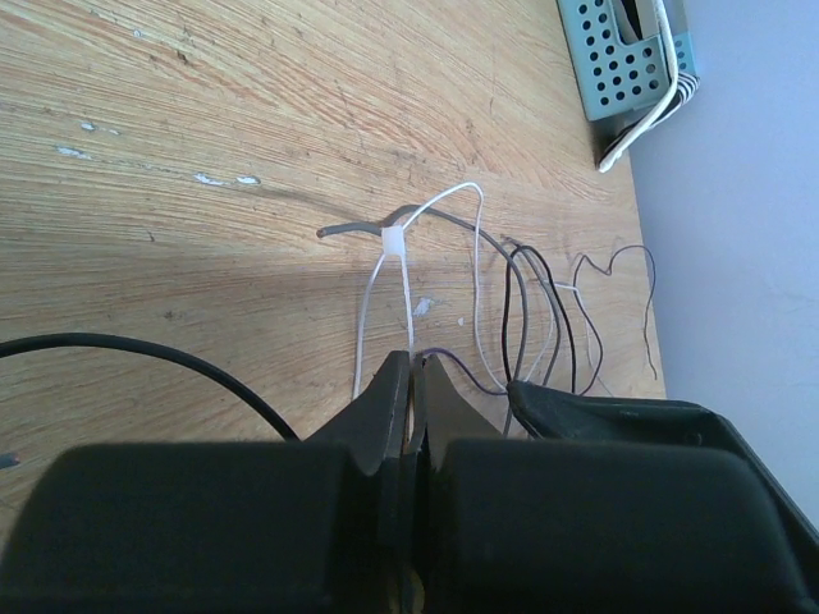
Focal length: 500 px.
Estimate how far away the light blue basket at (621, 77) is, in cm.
44.4
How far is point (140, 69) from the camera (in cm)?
14.5
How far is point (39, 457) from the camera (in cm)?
11.5
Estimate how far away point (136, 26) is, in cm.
14.6
